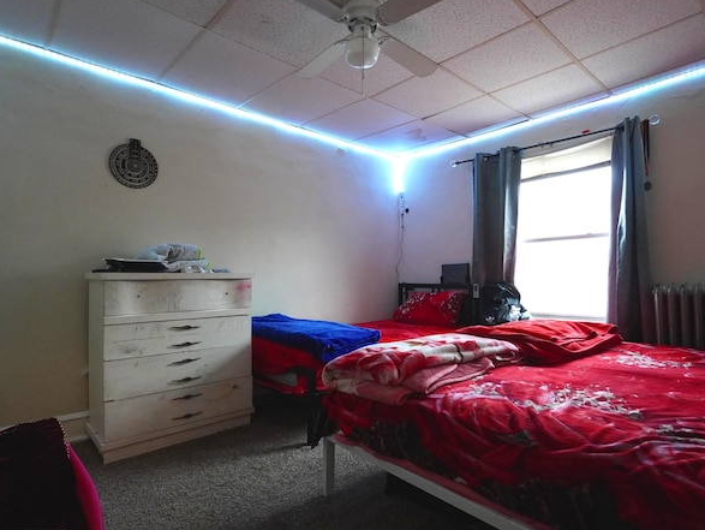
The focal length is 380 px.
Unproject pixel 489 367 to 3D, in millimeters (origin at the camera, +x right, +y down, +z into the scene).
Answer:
(566, 423, 1563)

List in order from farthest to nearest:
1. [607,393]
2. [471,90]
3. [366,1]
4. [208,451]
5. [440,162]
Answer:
[440,162] > [471,90] > [208,451] > [366,1] > [607,393]

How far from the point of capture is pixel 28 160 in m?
2.21

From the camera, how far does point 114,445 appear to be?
6.44ft

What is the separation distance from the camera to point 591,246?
2.97 meters

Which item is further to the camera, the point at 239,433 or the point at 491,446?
the point at 239,433

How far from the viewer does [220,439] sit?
222 cm

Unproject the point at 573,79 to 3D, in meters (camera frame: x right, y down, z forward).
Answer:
(1.48, -1.23, 2.56)

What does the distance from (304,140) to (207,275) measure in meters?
1.70

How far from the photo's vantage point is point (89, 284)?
7.64 feet

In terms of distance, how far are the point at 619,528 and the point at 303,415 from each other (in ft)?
6.95

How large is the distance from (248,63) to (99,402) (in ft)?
6.89

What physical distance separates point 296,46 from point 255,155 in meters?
1.13

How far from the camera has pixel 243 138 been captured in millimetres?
3075

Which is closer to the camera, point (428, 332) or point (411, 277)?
point (428, 332)

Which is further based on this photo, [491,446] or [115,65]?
[115,65]

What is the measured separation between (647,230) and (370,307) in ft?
7.76

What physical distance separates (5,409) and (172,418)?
90 centimetres

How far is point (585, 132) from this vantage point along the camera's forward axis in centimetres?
293

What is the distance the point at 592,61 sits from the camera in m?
2.34

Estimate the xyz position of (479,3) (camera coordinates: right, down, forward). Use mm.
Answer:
(607, -1243, 1840)

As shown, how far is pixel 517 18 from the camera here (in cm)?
195

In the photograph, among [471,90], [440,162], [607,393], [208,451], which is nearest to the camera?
[607,393]
